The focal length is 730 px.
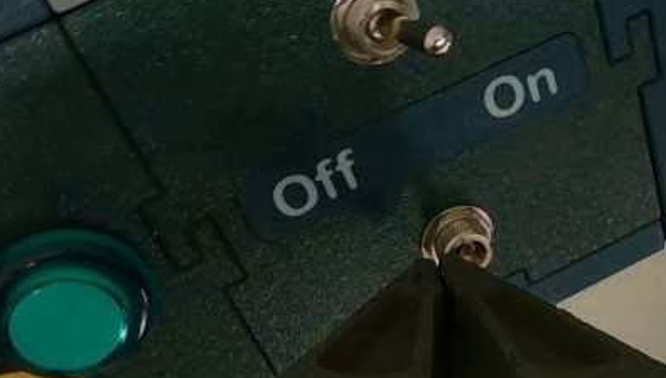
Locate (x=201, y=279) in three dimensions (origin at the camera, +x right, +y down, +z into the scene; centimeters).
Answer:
(-2.6, 1.8, 15.3)

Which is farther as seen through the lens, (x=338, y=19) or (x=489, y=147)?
(x=489, y=147)

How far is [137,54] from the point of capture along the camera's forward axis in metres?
0.13

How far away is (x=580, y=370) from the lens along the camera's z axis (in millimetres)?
85

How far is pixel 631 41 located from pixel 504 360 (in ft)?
0.30

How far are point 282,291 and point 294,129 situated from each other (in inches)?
1.47

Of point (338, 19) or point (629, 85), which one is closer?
point (338, 19)

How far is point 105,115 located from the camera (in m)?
0.13

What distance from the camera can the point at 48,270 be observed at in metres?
0.14

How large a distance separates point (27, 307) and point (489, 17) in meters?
0.10

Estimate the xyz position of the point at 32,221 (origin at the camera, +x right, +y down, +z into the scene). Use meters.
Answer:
(-0.055, 0.006, 0.139)

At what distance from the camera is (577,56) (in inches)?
5.87

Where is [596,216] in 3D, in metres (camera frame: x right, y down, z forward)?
(0.063, 0.007, 0.169)

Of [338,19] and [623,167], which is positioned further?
[623,167]

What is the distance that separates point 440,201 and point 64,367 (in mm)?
81

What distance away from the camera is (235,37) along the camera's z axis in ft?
0.43

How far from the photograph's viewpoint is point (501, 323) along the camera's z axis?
0.332ft

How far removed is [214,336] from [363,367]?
7.7 cm

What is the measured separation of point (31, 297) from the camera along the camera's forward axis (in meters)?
0.14

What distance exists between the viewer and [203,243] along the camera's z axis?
15.0 centimetres
